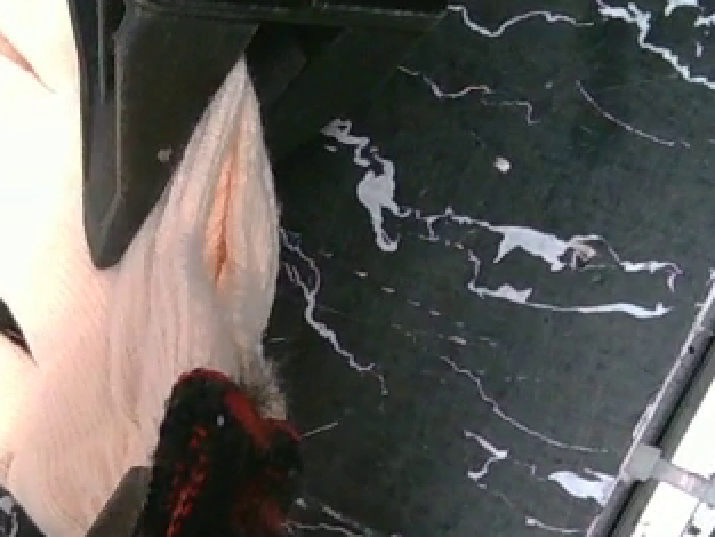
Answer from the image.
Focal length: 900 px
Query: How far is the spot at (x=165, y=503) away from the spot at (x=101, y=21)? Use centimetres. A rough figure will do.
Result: 9 centimetres
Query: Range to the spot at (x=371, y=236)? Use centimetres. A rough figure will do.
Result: 23 centimetres
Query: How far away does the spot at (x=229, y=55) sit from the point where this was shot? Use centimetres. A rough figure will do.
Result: 15 centimetres
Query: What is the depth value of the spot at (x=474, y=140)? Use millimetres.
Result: 229 millimetres
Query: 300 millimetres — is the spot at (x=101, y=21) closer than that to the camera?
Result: yes
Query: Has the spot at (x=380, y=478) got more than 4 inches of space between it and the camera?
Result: yes
